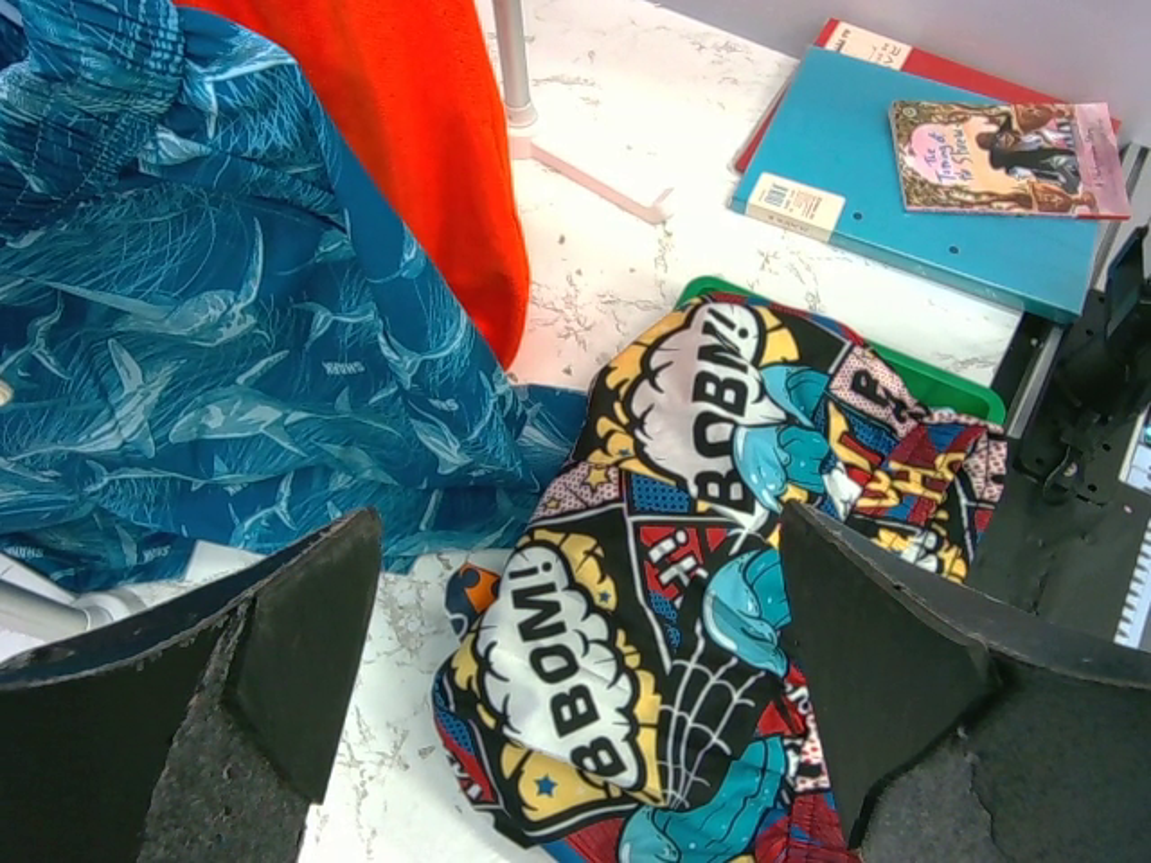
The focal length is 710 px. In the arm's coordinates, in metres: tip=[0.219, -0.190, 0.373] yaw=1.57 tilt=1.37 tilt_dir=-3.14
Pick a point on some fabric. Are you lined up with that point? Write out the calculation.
Fabric: pixel (624, 714)
Going straight down, the gripper lands at: (605, 693)
Offset right in the picture ≈ 0.010 m
Offset up in the picture ≈ -0.010 m
Picture right, in the arm's axes = (cos(yaw), sin(yaw)) = (cos(1.57), sin(1.57)) = (0.001, 1.000)
Picture up, in the arm's axes = (-sin(yaw), cos(yaw)) = (-1.000, 0.001)
Move = offset right · picture right + offset up · picture up = 0.010 · (0.001, 1.000) + (-0.010) · (-1.000, 0.001) = (0.010, 0.010) m
Target = tip + move = (0.219, -0.190) + (0.010, 0.010) = (0.229, -0.180) m
Length of the move = √(0.010² + 0.010²) = 0.014 m
Lined up (within 0.02 m)? 0.014 < 0.02, so yes
